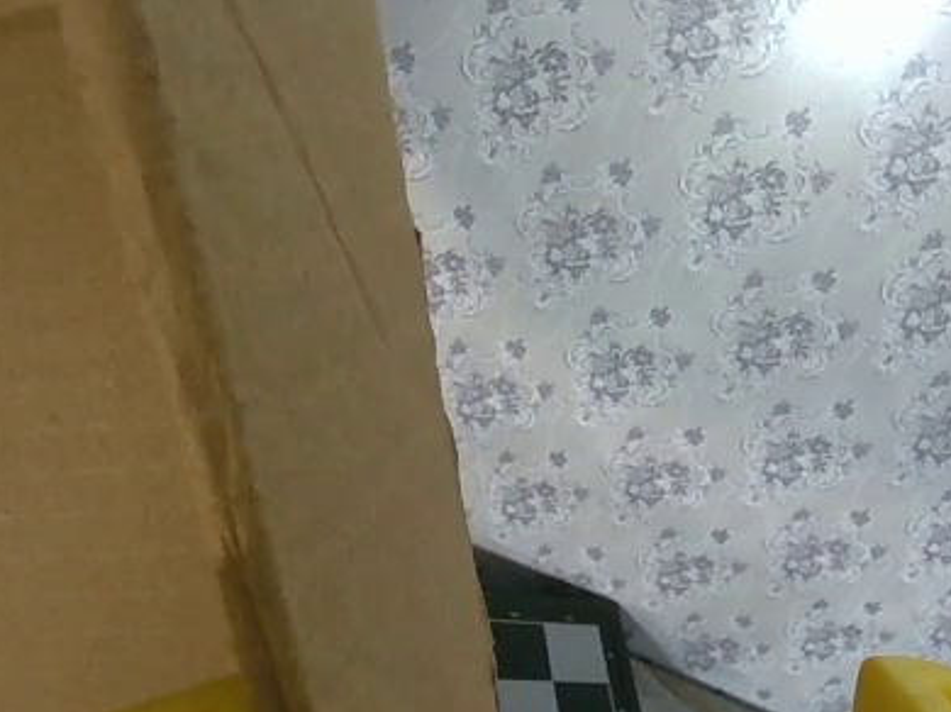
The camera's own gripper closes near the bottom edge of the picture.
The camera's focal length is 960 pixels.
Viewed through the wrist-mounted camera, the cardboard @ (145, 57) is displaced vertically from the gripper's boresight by 0.063 m up.
